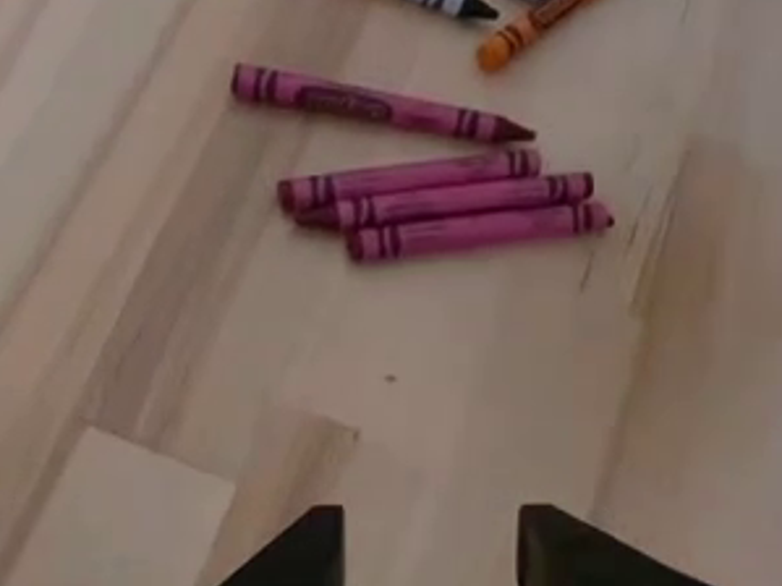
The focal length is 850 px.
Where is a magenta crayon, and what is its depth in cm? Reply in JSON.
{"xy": [262, 85], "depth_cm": 24.6}
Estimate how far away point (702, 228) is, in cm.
26.8
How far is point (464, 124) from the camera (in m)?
0.25
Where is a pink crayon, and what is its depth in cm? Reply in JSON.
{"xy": [443, 236], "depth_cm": 24.3}
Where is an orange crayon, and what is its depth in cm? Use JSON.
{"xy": [516, 37], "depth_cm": 26.7}
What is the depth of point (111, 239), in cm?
23.0
